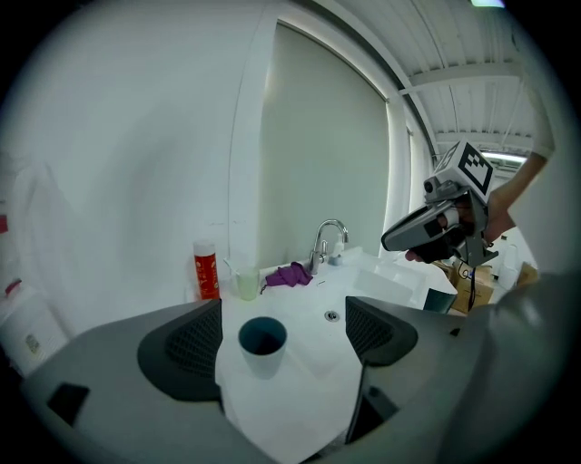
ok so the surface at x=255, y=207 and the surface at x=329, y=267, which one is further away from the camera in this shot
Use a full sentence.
From the camera's viewpoint, the farther of the surface at x=255, y=207 and the surface at x=329, y=267 is the surface at x=329, y=267.
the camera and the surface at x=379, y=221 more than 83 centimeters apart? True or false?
true
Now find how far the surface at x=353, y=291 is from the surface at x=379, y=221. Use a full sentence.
Measured point to point, the surface at x=379, y=221 and the surface at x=353, y=291 are 103.1 centimeters apart.
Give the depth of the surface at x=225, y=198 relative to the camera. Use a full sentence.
The surface at x=225, y=198 lies at roughly 41.5 centimeters from the camera.
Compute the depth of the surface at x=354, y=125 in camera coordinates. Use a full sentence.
The distance from the camera to the surface at x=354, y=125 is 86.8 centimeters.
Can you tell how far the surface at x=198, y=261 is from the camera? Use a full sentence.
From where the picture was taken, the surface at x=198, y=261 is about 32.0 centimeters away.
